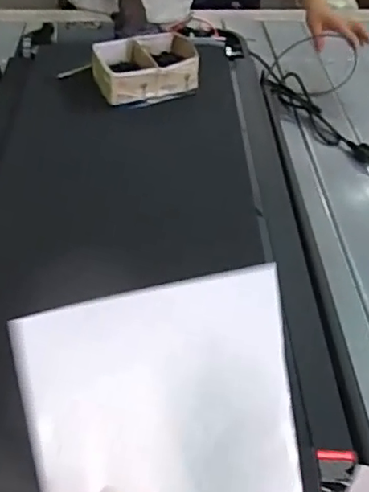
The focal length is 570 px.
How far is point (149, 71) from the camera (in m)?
1.011
